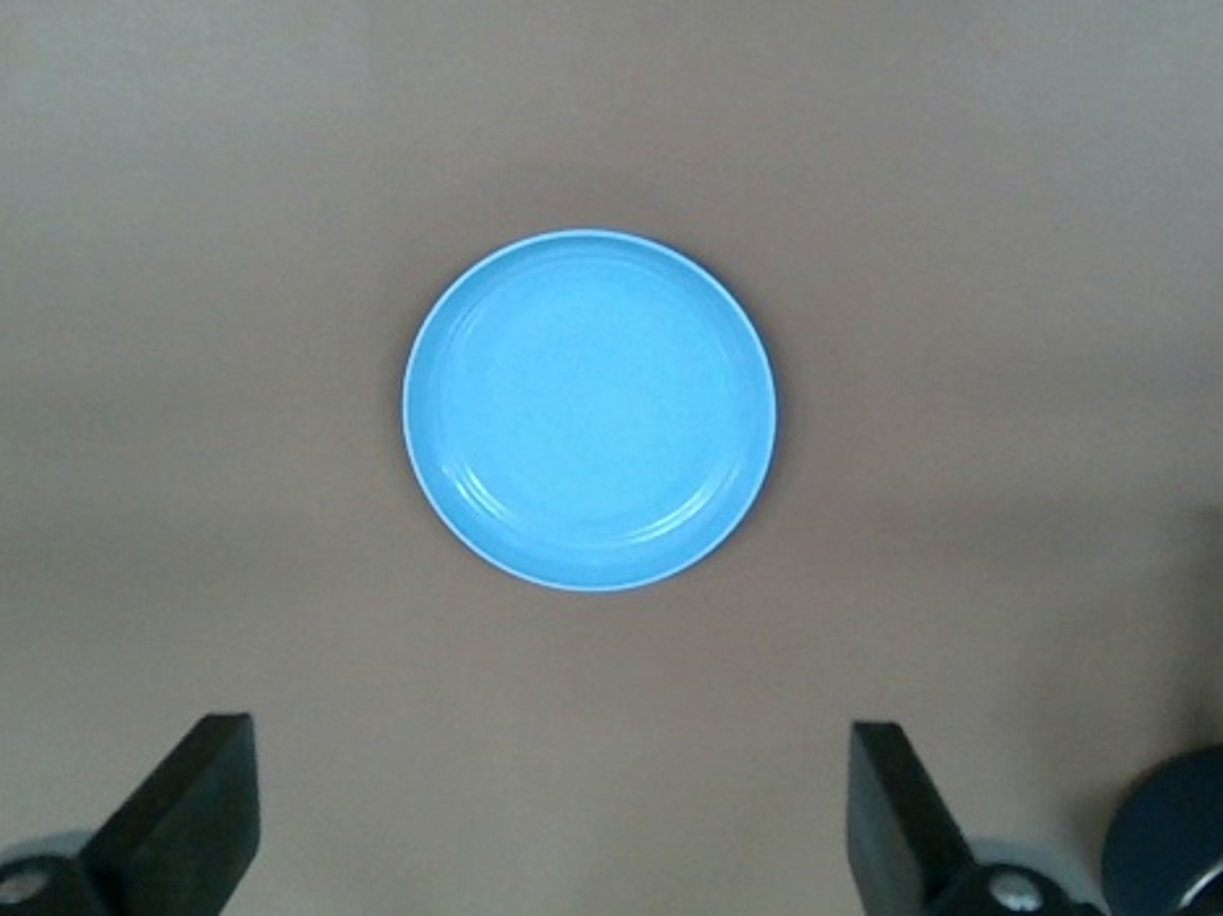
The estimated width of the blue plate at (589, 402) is 20.0 cm.
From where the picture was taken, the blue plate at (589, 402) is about 55.5 cm away.
